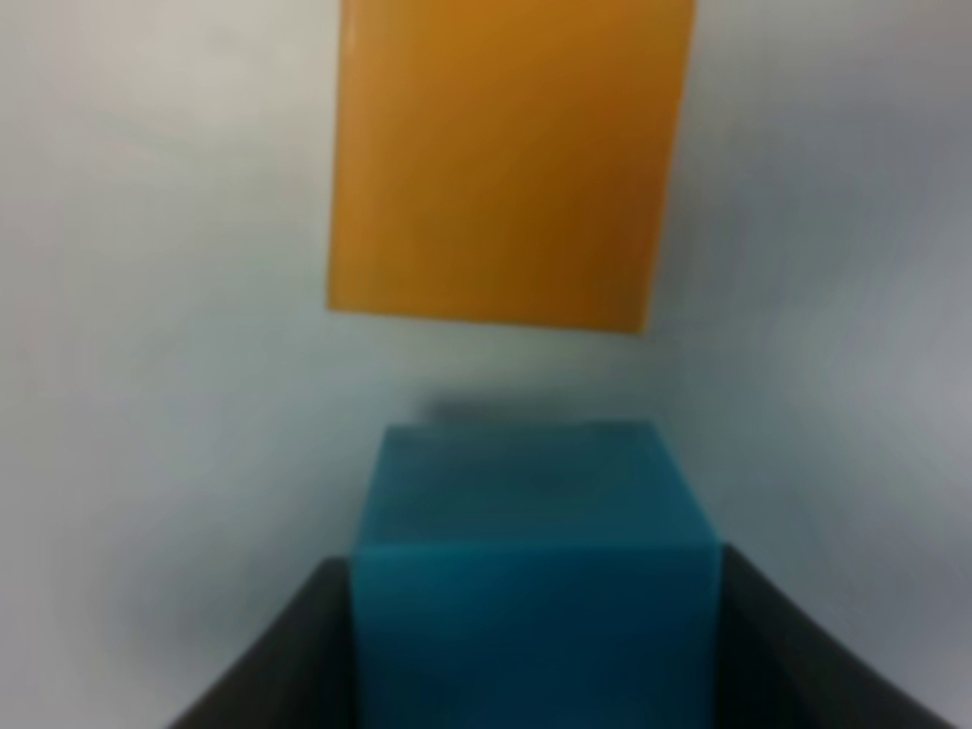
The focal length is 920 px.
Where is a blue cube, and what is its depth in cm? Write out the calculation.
Pixel: (535, 565)
Edge pixels: (353, 576), (719, 576)
Span in the image = 719 - 353 = 366 px
True span ≈ 3.9 cm
Distance from the camera = focal length * true span / span in the image = 920 * 3.9 / 366 = 9.8 cm
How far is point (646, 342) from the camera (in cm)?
15.6
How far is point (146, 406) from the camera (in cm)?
15.1
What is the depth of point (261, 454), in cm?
15.5
